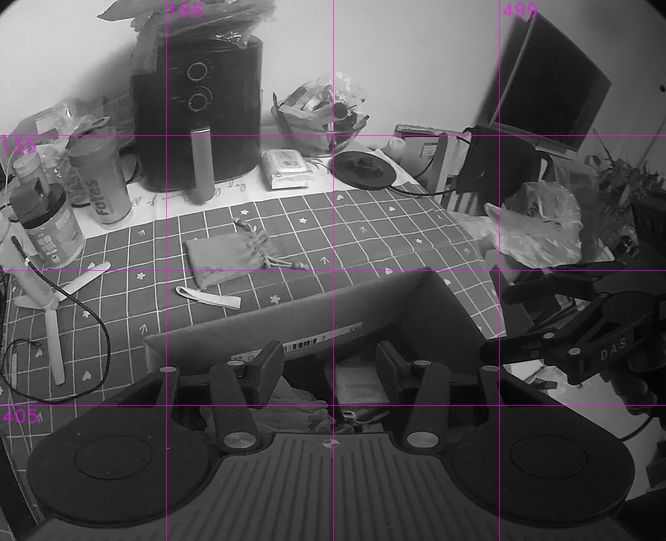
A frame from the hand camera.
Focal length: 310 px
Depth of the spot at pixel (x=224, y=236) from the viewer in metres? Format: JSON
{"result_m": 0.49}

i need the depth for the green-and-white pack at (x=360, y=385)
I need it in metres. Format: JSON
{"result_m": 0.33}

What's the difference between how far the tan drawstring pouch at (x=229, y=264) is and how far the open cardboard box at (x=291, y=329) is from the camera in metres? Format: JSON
{"result_m": 0.19}

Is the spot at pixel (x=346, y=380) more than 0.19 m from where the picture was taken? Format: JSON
{"result": true}

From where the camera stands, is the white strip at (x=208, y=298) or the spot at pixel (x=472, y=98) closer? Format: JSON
{"result": "white strip at (x=208, y=298)"}

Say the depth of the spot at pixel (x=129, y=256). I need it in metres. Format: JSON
{"result_m": 0.44}

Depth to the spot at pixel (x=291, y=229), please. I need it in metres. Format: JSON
{"result_m": 0.53}

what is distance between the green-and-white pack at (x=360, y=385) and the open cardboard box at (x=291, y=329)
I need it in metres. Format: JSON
{"result_m": 0.12}

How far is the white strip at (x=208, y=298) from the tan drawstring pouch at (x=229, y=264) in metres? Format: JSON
{"result_m": 0.07}

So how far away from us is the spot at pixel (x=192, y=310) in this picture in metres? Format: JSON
{"result_m": 0.40}

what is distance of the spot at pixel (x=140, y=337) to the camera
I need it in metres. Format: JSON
{"result_m": 0.36}

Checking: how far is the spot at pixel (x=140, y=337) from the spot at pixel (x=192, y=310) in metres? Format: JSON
{"result_m": 0.09}

